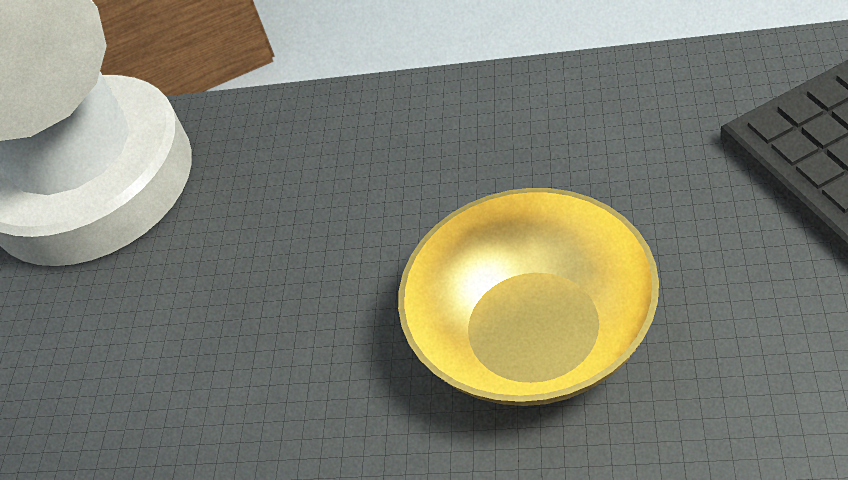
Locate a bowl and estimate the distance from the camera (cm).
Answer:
(528,296), 51.3 cm

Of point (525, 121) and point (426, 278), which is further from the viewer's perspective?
point (525, 121)

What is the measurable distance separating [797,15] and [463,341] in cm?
121.0

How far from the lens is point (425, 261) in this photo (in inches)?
19.91

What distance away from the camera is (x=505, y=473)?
0.461 m

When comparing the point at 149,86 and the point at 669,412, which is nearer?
the point at 669,412

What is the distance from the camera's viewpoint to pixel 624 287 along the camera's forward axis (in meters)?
0.492

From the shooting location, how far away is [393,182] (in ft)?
1.915

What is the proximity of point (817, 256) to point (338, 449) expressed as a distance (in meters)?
0.249

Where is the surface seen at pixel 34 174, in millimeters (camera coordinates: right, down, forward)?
(-213, -36, 565)

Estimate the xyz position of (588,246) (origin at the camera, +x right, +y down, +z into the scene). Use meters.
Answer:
(0.081, 0.003, 0.510)

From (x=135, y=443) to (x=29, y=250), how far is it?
142 mm

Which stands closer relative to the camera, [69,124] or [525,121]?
[69,124]

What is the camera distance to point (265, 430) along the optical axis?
49.8 cm

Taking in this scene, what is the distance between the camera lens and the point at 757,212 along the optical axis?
0.524 metres

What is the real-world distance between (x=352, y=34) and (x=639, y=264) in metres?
1.268

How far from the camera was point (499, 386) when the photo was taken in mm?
479

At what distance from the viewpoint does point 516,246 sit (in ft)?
1.716
